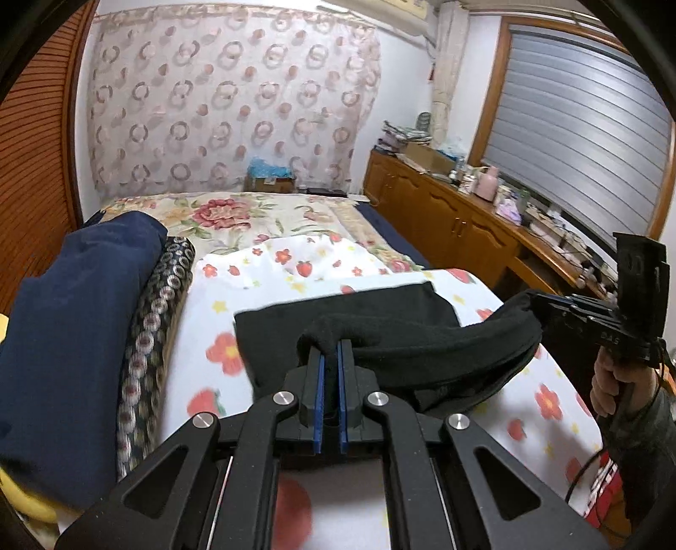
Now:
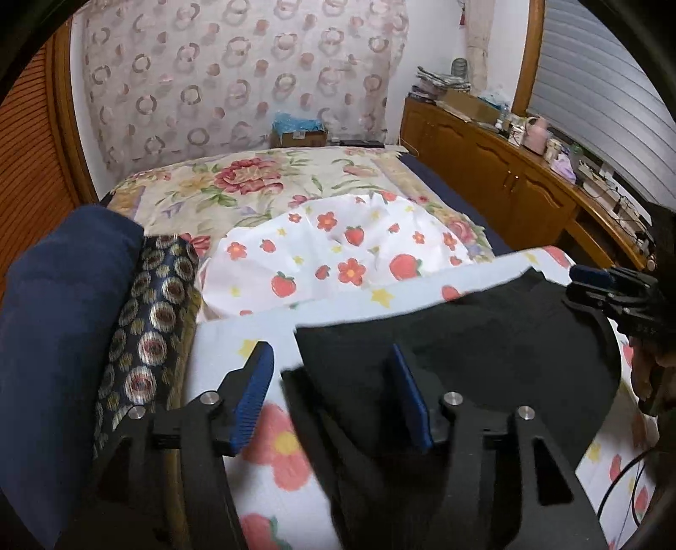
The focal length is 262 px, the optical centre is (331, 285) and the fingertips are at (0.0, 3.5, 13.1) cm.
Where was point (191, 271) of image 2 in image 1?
[188, 265]
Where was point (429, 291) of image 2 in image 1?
[331, 289]
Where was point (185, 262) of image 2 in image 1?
[185, 259]
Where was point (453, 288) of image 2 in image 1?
[350, 287]
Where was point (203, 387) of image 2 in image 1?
[186, 333]
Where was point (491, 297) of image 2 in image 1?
[381, 295]
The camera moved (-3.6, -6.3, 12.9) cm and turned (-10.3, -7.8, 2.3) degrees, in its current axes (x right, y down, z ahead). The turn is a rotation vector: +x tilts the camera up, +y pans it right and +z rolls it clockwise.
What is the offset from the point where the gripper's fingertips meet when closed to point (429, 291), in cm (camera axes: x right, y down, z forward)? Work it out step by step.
Same point in image 1: (331, 289)
Lens distortion: too large to triangulate
Depth ≈ 20.8 cm
Right of the camera ≈ 8.2 cm
Down from the camera ≈ 0.5 cm
Offset = (right, down, depth) - fingertips = (8.2, 0.5, 20.8) - (0.0, 3.5, 13.1) = (8.2, -3.0, 7.7) cm
If I closed now, would that point be between the fingertips? no
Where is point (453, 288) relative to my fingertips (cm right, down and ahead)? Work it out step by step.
Same point in image 1: (350, 287)
Lens distortion: too large to triangulate
Depth ≈ 21.2 cm
Right of the camera ≈ 10.6 cm
Down from the camera ≈ 0.3 cm
Offset = (right, down, depth) - fingertips = (10.6, 0.3, 21.2) - (0.0, 3.5, 13.1) = (10.6, -3.2, 8.1) cm
If I closed now, would that point be between the fingertips? no
